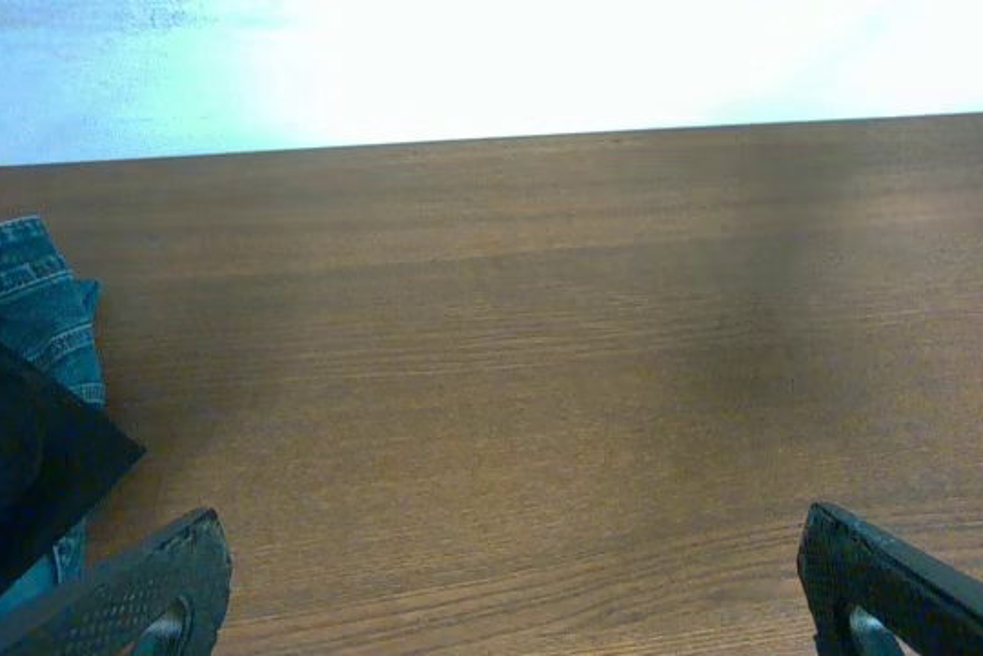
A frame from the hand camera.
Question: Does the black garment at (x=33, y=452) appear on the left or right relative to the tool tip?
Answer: Left, no doubt.

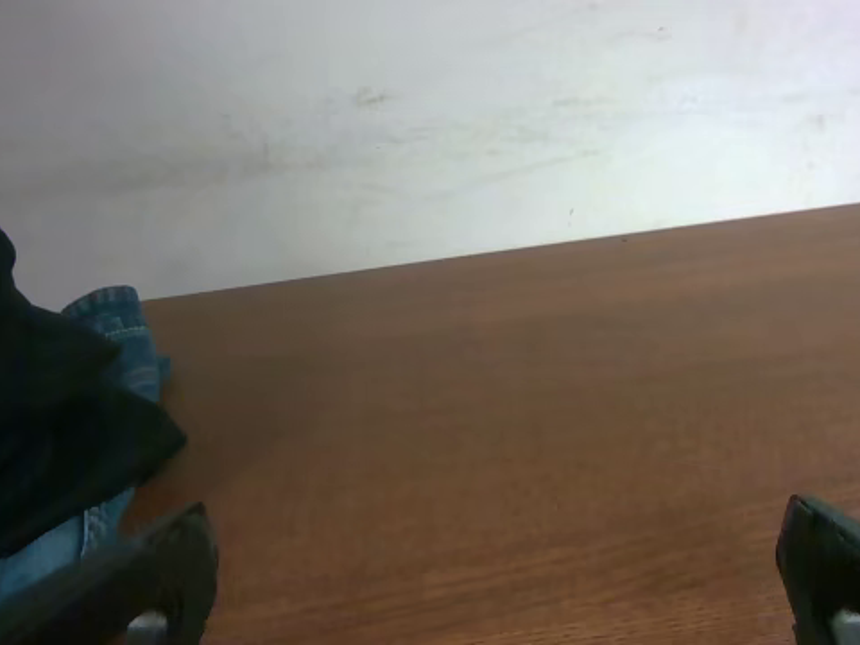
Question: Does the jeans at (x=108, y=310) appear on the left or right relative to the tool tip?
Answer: Left, no doubt.

